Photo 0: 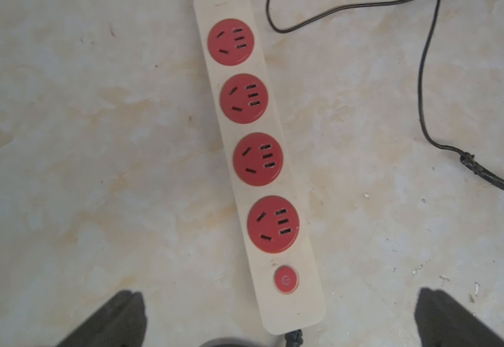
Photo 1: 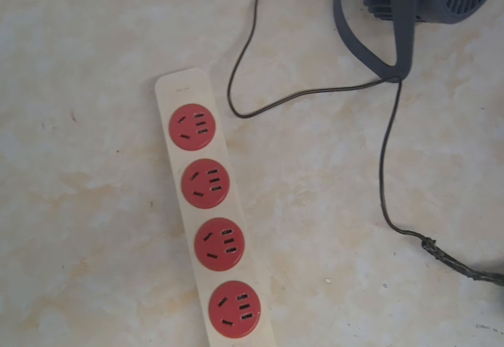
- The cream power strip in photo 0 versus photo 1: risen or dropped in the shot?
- risen
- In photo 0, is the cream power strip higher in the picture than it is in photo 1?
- yes
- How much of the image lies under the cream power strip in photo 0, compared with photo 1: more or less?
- more
